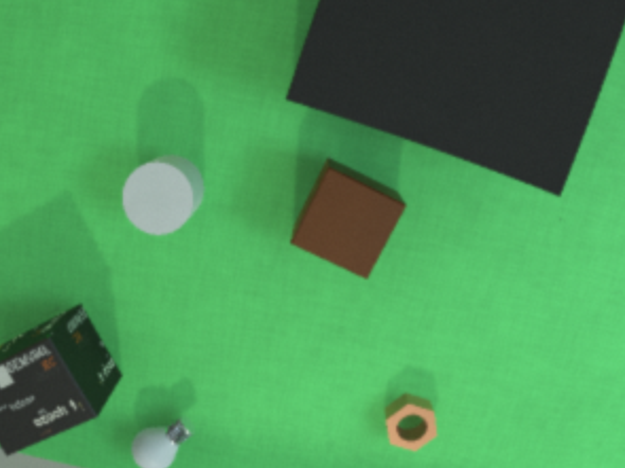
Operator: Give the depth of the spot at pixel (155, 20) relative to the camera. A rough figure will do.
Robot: About 30 centimeters.
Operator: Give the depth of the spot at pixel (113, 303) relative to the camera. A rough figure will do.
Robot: About 34 centimeters.
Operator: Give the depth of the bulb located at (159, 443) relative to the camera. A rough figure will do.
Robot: About 33 centimeters.
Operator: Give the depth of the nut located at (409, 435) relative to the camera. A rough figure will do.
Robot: About 34 centimeters.
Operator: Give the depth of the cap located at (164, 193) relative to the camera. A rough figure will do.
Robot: About 29 centimeters.
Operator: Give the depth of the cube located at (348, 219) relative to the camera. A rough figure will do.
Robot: About 29 centimeters.
